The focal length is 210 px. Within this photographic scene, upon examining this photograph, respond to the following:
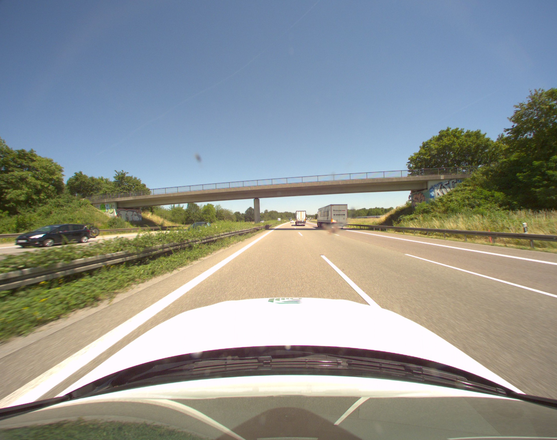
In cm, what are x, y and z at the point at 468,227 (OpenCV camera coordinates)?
(1591, 72, 1785)

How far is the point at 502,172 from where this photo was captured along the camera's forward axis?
84.3 ft

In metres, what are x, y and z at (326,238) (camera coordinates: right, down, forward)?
(3.60, 1.61, 16.94)

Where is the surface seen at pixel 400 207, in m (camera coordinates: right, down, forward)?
(21.53, -2.00, 38.02)

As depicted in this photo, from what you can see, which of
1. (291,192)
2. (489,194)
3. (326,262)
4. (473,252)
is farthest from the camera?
(291,192)

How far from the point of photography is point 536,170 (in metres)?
20.4

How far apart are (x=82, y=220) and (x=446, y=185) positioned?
179 feet

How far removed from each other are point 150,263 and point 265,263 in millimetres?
3872

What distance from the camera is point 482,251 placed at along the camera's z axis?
31.7 feet

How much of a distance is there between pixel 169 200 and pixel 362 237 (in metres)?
34.6

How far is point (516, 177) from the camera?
22208 mm

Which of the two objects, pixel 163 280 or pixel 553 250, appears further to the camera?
pixel 553 250

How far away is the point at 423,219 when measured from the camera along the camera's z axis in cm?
2555

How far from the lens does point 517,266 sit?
21.7 feet

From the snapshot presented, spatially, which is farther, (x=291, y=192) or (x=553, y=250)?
(x=291, y=192)

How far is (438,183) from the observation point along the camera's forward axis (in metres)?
29.1

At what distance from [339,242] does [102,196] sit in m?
54.9

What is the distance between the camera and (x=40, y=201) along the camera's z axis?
3413 centimetres

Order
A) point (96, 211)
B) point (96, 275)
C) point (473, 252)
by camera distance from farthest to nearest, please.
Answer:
1. point (96, 211)
2. point (473, 252)
3. point (96, 275)

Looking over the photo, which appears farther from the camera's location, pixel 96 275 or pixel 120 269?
pixel 120 269

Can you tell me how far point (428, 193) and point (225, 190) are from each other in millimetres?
30539

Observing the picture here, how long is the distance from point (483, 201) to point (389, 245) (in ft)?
61.1

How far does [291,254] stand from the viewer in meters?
9.40
